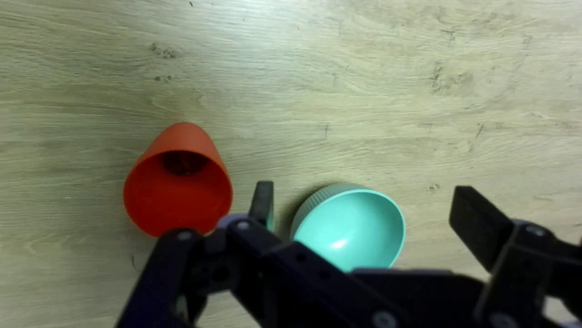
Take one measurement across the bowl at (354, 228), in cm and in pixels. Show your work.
Physical size ≈ 15.0 cm
Opposite edges: (307, 198), (399, 253)
Apparent size = √((399 - 307)² + (253 - 198)²) = 107 px
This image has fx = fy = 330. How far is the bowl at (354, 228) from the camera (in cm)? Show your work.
Depth = focal length × physical size / apparent size = 330 × 15.0 / 107 = 46.3 cm
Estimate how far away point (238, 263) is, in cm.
11.4
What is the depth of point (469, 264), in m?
0.607
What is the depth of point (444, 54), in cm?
44.1
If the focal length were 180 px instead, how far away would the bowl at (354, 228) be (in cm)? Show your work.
Depth = focal length × physical size / apparent size = 180 × 15.0 / 107 = 25.2 cm
